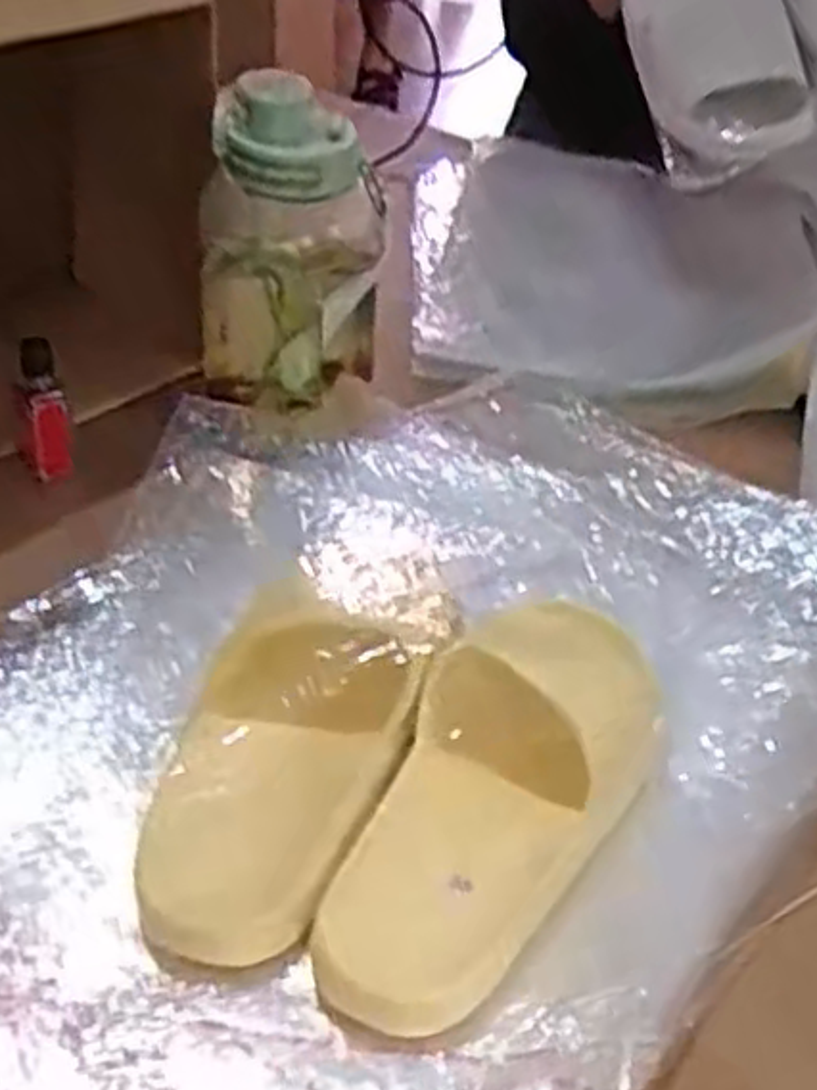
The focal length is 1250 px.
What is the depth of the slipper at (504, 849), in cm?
54.0
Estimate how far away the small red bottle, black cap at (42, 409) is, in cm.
72.4
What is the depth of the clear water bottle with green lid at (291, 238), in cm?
76.5
